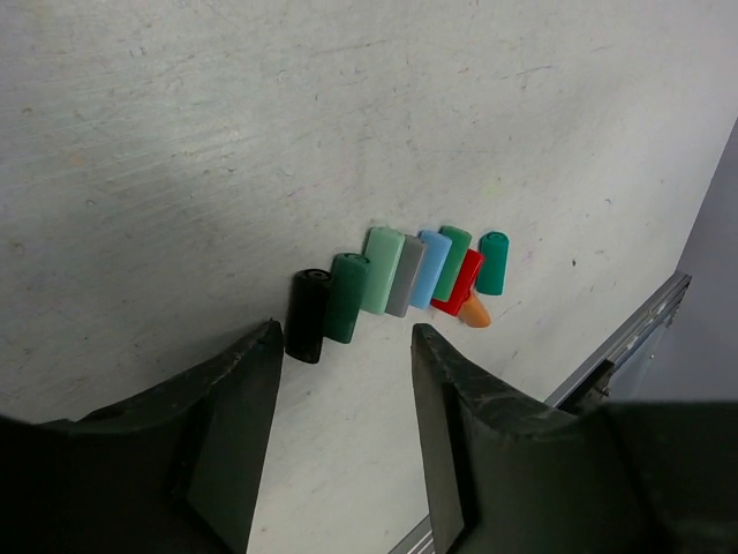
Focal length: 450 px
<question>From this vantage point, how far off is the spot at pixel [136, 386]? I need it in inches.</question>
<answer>The depth is 5.0 inches.</answer>
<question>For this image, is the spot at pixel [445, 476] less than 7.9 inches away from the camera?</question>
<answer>yep</answer>
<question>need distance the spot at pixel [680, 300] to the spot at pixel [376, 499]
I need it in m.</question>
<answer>~0.550 metres</answer>
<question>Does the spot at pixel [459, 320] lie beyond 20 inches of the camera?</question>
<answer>nope</answer>
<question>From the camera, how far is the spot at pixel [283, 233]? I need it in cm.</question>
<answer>It's roughly 13.8 centimetres from the lens.</answer>
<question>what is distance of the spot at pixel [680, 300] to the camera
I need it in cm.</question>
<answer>It's roughly 60.1 centimetres from the lens.</answer>
